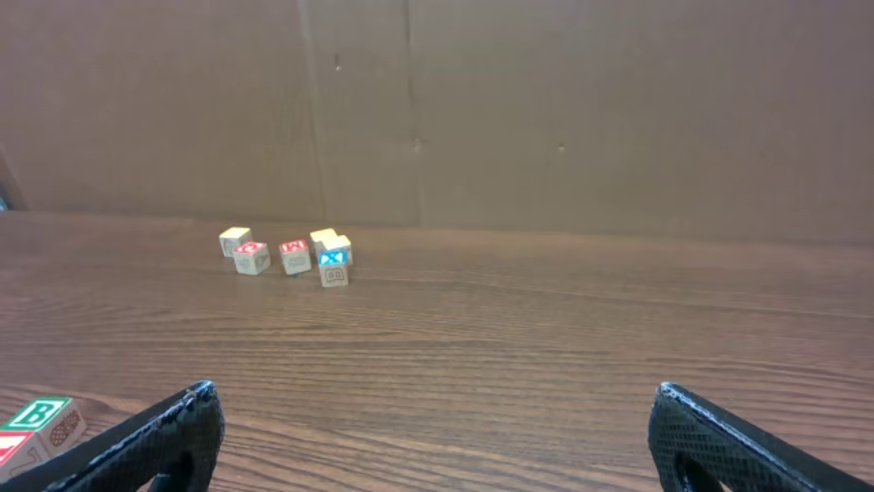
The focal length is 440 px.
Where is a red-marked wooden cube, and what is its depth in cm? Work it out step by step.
Pixel: (250, 254)
Opposite edges: (234, 258), (269, 258)
Size in the image = 269 - 234 = 35 px
True size ~ 4.1 cm
Distance from the camera = focal length * true size / size in the image = 440 * 4.1 / 35 = 51.5 cm
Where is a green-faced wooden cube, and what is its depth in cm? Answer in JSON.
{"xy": [49, 417], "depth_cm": 30.8}
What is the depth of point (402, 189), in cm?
64.5
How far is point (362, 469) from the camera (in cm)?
29.4
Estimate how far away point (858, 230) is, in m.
0.539
